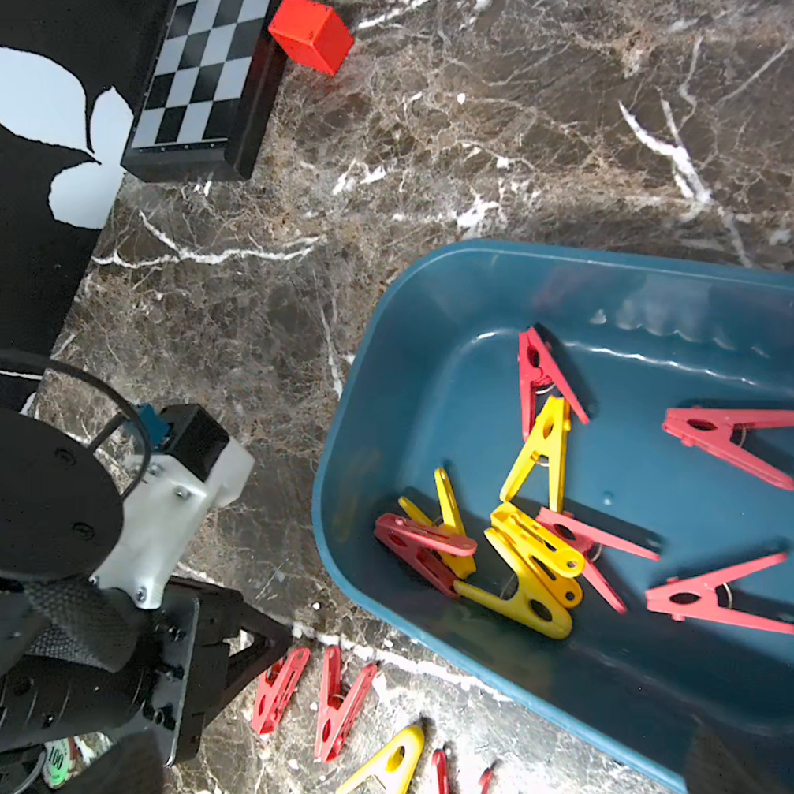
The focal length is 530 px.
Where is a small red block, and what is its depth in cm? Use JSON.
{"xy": [309, 31], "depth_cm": 38.6}
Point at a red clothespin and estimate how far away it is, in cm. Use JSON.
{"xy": [703, 428], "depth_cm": 24.2}
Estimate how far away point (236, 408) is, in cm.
39.1
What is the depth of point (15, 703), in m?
0.187
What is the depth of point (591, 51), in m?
0.309
